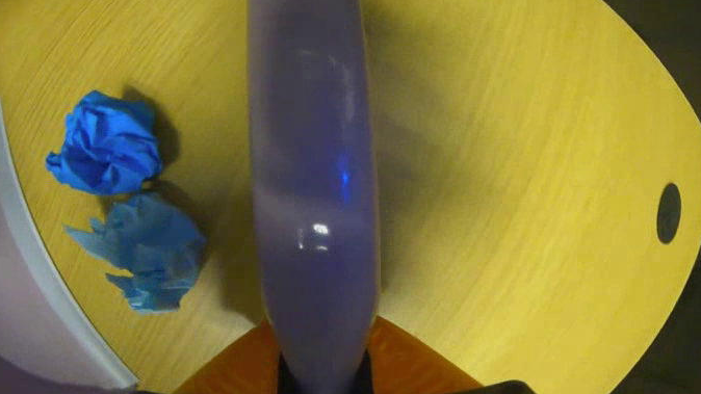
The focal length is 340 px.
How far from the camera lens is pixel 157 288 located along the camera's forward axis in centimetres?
11.6

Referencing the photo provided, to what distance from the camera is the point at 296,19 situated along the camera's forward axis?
0.089 meters

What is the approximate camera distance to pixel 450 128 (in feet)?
0.514

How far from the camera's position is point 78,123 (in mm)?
106

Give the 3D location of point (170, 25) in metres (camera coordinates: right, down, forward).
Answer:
(-0.091, -0.101, 0.132)

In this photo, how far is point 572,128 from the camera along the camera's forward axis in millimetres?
169

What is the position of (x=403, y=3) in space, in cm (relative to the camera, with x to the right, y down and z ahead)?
(3.1, -11.6, 14.9)

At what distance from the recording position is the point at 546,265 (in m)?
0.172

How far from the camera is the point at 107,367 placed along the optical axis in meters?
0.137

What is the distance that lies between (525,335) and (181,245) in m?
0.204

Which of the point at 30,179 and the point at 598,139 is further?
the point at 598,139

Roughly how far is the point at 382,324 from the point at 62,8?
271 millimetres

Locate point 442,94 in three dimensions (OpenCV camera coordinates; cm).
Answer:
(4.7, -5.7, 15.5)

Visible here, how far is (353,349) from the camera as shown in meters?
0.102

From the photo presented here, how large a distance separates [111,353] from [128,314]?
41 mm

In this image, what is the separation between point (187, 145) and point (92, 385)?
0.194 metres

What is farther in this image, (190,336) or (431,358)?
(190,336)

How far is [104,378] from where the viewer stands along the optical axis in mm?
136

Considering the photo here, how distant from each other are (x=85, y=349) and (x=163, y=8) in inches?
9.15

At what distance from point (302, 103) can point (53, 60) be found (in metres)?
0.171
